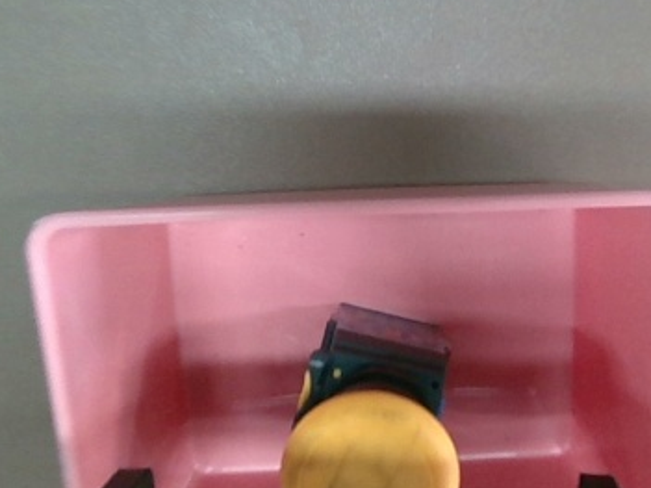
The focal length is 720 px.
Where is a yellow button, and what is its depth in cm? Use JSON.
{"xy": [371, 468], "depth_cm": 15.2}
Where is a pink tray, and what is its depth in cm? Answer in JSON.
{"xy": [182, 316], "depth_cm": 22.7}
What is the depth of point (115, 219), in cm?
15.4
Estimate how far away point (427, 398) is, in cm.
18.0
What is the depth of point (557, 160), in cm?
22.7
